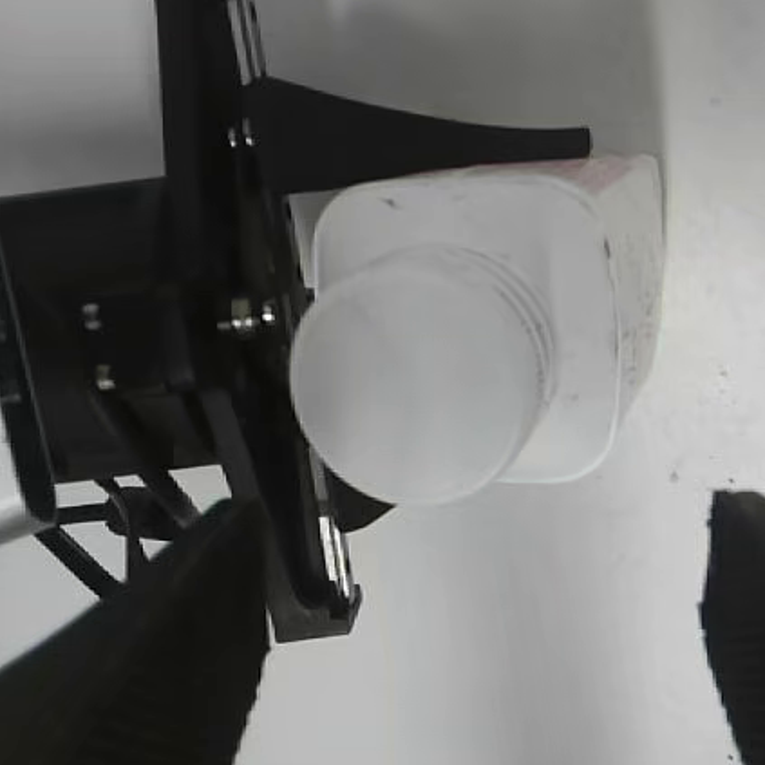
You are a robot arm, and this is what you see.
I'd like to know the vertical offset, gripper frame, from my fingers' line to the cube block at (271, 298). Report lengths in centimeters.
cube block not found
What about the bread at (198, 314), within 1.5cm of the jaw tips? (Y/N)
bread not visible
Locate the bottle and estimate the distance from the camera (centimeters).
(592, 319), 16.1cm
